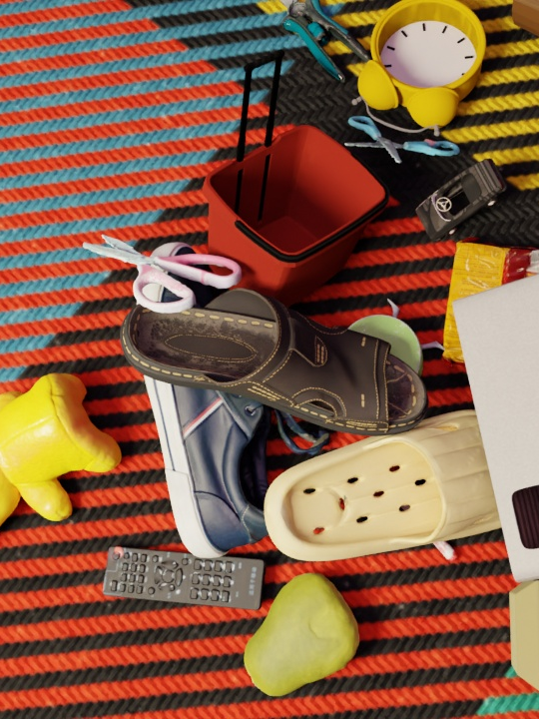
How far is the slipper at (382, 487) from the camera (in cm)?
78.9
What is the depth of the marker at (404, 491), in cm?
84.7
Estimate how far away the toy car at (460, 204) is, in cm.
87.8
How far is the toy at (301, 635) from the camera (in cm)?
81.0
